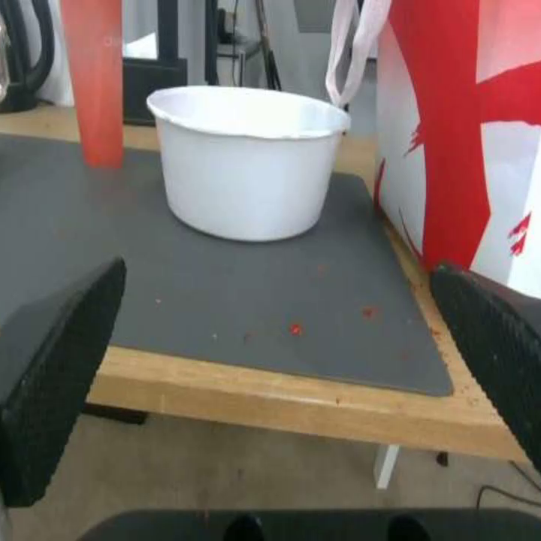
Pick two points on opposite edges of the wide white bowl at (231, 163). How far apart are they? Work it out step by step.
Real size: about 18.1 cm
Edge pixels: (161, 159), (333, 169)
Size in the image = sqrt((333 - 161)^2 + (169 - 159)^2) = 172 px
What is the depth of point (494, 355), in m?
0.093
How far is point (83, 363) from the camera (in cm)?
8.9
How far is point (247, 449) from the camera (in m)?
1.197
